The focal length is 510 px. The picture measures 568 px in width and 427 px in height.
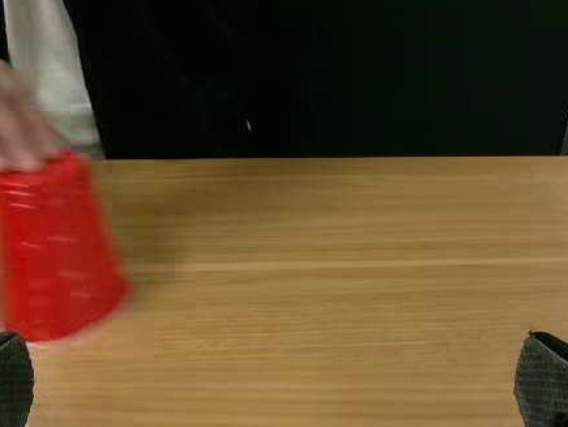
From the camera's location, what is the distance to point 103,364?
1.104ft

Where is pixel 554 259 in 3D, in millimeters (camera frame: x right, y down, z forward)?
(237, 40, 452)

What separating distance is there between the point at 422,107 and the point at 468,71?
0.090 metres

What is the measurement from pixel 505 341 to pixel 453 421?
0.285 feet

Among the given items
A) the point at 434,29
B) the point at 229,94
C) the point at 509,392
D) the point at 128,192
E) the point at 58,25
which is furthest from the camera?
the point at 434,29

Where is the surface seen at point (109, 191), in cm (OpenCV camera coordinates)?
(-19.4, -2.5, 55.5)

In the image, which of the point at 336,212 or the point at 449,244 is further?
the point at 336,212

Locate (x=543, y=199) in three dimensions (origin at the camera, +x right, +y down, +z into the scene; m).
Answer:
(0.279, -0.016, 0.550)

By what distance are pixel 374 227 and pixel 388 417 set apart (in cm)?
22.0

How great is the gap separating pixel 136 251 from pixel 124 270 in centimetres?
2.9

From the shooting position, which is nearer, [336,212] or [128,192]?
[336,212]

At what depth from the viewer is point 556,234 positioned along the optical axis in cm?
48.7

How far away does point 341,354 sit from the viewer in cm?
34.9

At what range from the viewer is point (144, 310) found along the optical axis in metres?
0.385

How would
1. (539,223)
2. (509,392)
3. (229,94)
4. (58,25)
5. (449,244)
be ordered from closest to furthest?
(509,392)
(449,244)
(539,223)
(58,25)
(229,94)

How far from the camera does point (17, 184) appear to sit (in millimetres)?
327

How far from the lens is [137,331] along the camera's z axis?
0.365 meters

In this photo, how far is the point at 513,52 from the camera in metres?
0.789

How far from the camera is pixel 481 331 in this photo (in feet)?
1.216

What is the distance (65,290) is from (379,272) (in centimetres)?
24.5

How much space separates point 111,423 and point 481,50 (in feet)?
2.419

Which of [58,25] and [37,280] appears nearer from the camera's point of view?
[37,280]

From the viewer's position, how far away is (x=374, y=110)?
0.810 m
